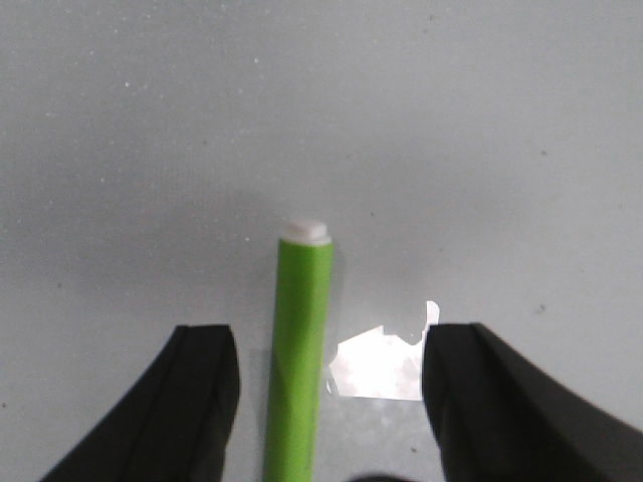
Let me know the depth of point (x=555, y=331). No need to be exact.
roughly 16cm
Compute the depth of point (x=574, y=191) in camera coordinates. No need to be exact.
roughly 15cm
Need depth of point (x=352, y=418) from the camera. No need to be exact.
roughly 16cm
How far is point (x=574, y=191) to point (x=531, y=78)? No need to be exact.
roughly 4cm
